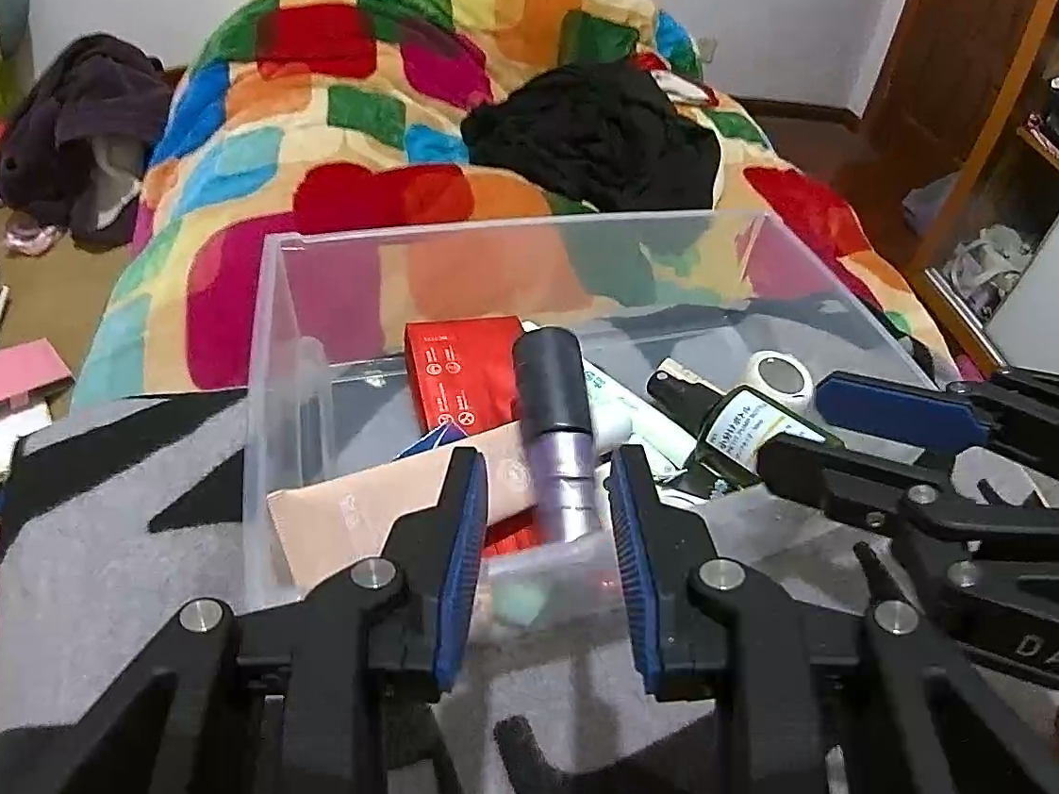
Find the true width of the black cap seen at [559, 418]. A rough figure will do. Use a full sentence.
To grasp the black cap seen at [559, 418], the gripper must open about 1 inch.
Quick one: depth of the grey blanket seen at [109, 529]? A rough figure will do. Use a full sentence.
The camera sees the grey blanket seen at [109, 529] at a depth of 7 inches.
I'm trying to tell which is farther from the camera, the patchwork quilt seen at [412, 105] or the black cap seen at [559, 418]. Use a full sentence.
Measured from the camera, the farther of the patchwork quilt seen at [412, 105] and the black cap seen at [559, 418] is the patchwork quilt.
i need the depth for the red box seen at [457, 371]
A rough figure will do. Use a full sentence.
The red box seen at [457, 371] lies at roughly 10 inches from the camera.
